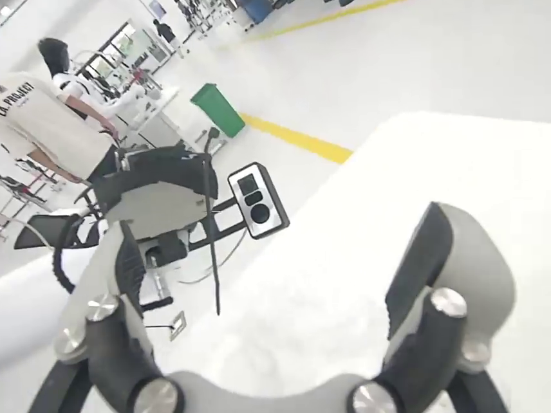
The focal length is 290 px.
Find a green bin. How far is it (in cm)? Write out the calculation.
Position in the image: (207, 100)
Opposite edges: (200, 90), (240, 130)
Size in pixels = sqrt((240 - 200)**2 + (130 - 90)**2) = 57 px
Physical size ~ 48.6 cm
Depth = focal length * physical size / size in pixels = 290 * 48.6 / 57 = 247.3 cm
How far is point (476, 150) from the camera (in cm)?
36.0
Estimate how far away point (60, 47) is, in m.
2.214
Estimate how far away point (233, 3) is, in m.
4.875
